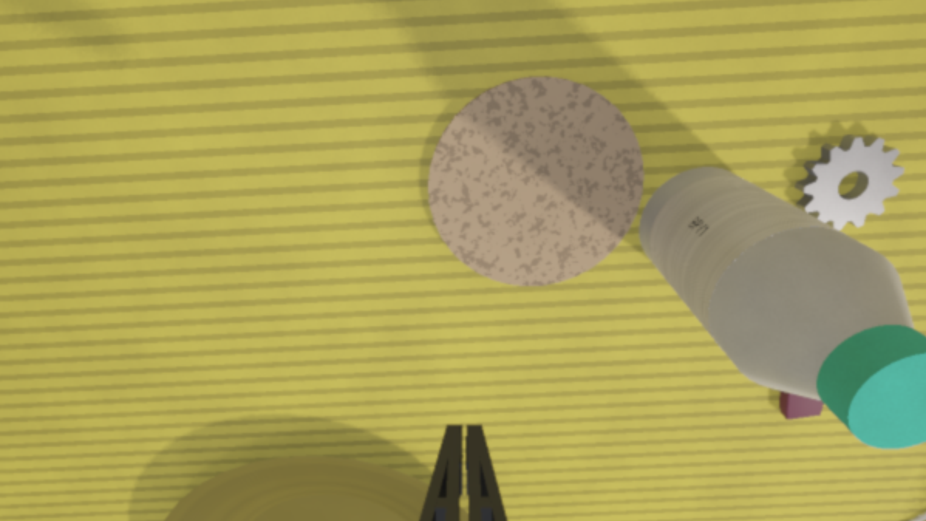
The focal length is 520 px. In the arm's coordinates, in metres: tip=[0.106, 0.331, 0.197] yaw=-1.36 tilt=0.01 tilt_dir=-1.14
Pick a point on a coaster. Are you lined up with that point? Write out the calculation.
Coaster: pixel (535, 181)
Going straight down, the gripper lands at: (463, 265)
Gap right in the image ≈ 0.034 m
Gap up in the image ≈ 0.043 m
Image right, in the arm's axes = (cos(yaw), sin(yaw)) = (cos(-1.36), sin(-1.36)) = (0.209, -0.978)
Image up, in the arm's axes = (-sin(yaw), cos(yaw)) = (0.978, 0.209)
Move = gap right × image right + gap up × image up = 0.034 × (0.209, -0.978) + 0.043 × (0.978, 0.209) = (0.049, -0.024) m
Target = tip + move = (0.106, 0.331) + (0.049, -0.024) = (0.155, 0.307) m
Distance to move = √(0.049² + (-0.024)²) = 0.055 m
Lined up (within 0.02 m)? 0.055 ≥ 0.02, so no
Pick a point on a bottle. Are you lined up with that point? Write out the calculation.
Bottle: pixel (801, 306)
Going straight down, the gripper lands at: (463, 265)
Gap right in the image ≈ 0.096 m
Gap up in the image ≈ 0.033 m, ignoring height (the point only appears below the landing spot because of the viewpoint)
Image right, in the arm's axes = (cos(yaw), sin(yaw)) = (cos(-1.36), sin(-1.36)) = (0.209, -0.978)
Image up, in the arm's axes = (-sin(yaw), cos(yaw)) = (0.978, 0.209)
Move = gap right × image right + gap up × image up = 0.096 × (0.209, -0.978) + 0.033 × (0.978, 0.209) = (0.052, -0.087) m
Target = tip + move = (0.106, 0.331) + (0.052, -0.087) = (0.158, 0.244) m
Distance to move = √(0.052² + (-0.087)²) = 0.101 m
Lined up (within 0.02 m)? 0.101 ≥ 0.02, so no
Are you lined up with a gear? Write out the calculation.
Gear: pixel (866, 187)
Going straight down, the gripper lands at: (463, 265)
Gap right in the image ≈ 0.182 m
Gap up in the image ≈ 0.038 m
Image right, in the arm's axes = (cos(yaw), sin(yaw)) = (cos(-1.36), sin(-1.36)) = (0.209, -0.978)
Image up, in the arm's axes = (-sin(yaw), cos(yaw)) = (0.978, 0.209)
Move = gap right × image right + gap up × image up = 0.182 × (0.209, -0.978) + 0.038 × (0.978, 0.209) = (0.075, -0.170) m
Target = tip + move = (0.106, 0.331) + (0.075, -0.170) = (0.181, 0.161) m
Distance to move = √(0.075² + (-0.170)²) = 0.186 m
Lined up (within 0.02 m)? 0.186 ≥ 0.02, so no
